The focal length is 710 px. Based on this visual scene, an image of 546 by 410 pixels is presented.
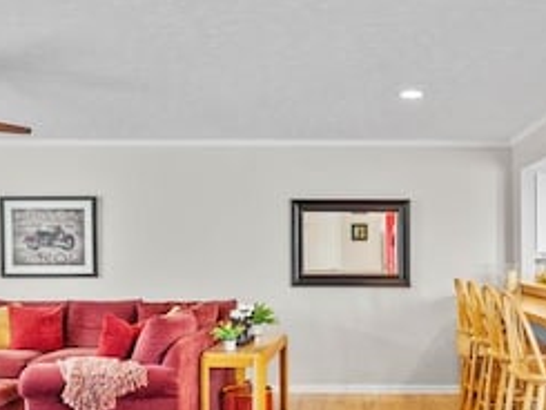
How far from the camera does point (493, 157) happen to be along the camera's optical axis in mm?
6382

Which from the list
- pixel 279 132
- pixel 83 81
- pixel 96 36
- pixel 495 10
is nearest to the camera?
pixel 495 10

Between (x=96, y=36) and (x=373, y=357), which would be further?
(x=373, y=357)

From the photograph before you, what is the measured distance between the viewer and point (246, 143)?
663cm

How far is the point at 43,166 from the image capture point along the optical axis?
6.93 metres

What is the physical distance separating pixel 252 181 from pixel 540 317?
3.36 m

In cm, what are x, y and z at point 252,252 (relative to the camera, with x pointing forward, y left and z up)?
(664, 15, -46)

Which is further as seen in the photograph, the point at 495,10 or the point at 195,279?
the point at 195,279

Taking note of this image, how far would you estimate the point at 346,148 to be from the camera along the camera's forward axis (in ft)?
21.5

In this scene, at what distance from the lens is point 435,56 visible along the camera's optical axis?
365cm

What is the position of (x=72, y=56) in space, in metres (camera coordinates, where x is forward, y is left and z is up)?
(3.96, 1.01, 0.76)

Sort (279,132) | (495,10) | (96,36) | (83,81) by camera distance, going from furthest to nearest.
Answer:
(279,132)
(83,81)
(96,36)
(495,10)

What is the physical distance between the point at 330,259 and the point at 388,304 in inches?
26.8

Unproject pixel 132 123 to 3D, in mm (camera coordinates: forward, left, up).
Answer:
(5843, 1056, 621)

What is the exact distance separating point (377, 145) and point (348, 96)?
1.91m

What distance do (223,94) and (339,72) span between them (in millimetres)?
958

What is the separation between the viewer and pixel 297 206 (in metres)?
6.56

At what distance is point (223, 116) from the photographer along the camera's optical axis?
5452 millimetres

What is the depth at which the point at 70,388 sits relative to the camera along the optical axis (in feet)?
14.4

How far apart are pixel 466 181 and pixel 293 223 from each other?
1.66 m

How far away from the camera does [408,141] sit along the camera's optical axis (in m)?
6.38

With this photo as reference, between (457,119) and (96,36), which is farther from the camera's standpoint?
(457,119)

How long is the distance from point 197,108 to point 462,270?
9.37 feet
